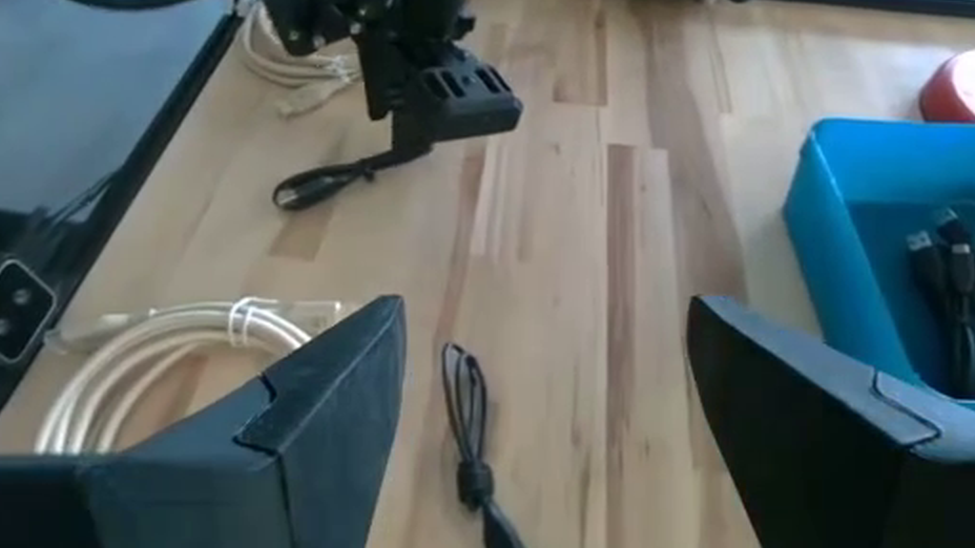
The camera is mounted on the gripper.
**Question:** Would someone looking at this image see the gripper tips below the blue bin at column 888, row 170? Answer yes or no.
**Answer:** yes

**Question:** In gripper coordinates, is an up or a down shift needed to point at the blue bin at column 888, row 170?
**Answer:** down

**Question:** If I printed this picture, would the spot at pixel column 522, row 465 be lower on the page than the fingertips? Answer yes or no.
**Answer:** yes

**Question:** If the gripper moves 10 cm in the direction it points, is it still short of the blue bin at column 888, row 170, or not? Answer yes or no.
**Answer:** yes

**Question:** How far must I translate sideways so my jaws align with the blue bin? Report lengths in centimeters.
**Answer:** 25.3 cm right

